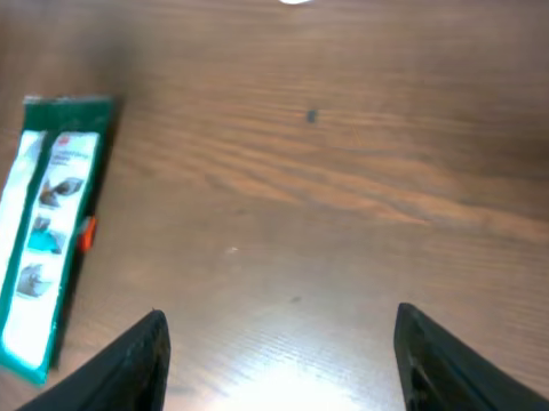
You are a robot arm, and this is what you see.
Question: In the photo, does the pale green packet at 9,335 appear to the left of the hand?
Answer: yes

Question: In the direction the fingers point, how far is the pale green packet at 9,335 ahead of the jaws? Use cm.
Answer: 22

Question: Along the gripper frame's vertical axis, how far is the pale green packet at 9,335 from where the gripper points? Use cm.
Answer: down 21

